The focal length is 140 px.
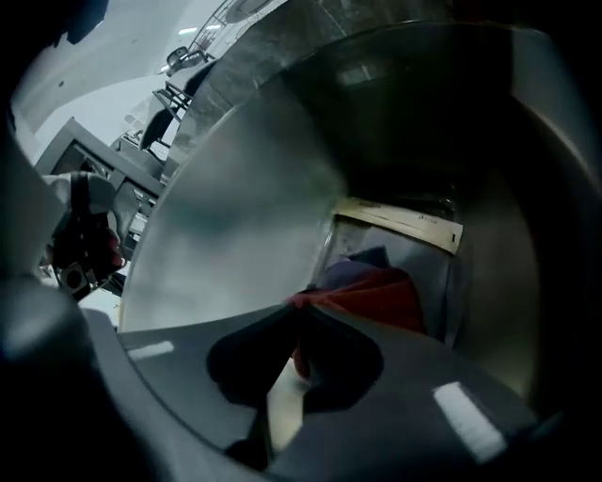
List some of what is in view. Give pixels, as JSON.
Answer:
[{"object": "sink", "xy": [396, 218]}, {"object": "red towel", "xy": [375, 291]}, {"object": "purple-blue towel", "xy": [359, 266]}]

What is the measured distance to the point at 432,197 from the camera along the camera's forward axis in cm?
18.6
